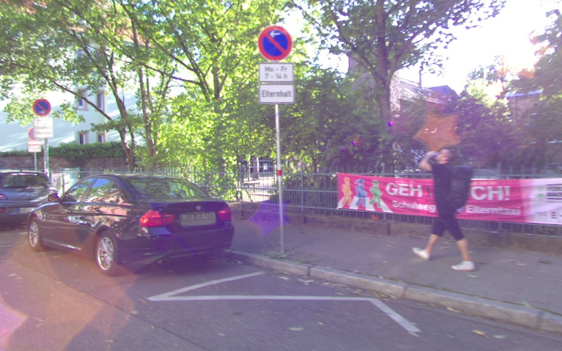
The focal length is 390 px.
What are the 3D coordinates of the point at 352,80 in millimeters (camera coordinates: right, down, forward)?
(1680, -2171, 9077)

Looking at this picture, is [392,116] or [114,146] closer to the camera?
[392,116]

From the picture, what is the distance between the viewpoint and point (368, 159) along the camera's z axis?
903 centimetres

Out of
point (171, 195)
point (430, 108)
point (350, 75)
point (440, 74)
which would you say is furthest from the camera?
point (440, 74)

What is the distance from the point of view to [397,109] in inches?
356

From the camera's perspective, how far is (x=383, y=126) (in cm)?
793

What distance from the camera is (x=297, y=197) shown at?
36.0 ft

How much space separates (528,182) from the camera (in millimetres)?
5818

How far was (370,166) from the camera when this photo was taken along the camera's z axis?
880 centimetres

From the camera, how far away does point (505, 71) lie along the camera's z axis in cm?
6445

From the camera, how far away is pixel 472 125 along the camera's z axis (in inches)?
266

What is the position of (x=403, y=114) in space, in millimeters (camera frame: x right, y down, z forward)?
(2622, -1273, 8200)

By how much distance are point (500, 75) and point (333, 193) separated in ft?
228

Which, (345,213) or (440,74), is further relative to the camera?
(440,74)

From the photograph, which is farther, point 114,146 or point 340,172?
point 114,146

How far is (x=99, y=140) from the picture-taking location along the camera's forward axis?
3369 centimetres

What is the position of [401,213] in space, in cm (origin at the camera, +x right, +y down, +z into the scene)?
(227, 70, 724)

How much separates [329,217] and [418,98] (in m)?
3.03

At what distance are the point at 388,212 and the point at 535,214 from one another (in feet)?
8.06

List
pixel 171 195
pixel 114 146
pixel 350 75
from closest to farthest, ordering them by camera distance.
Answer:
1. pixel 171 195
2. pixel 350 75
3. pixel 114 146

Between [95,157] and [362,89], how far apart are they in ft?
78.8

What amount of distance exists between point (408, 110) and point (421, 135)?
0.59 metres

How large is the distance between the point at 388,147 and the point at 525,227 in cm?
285
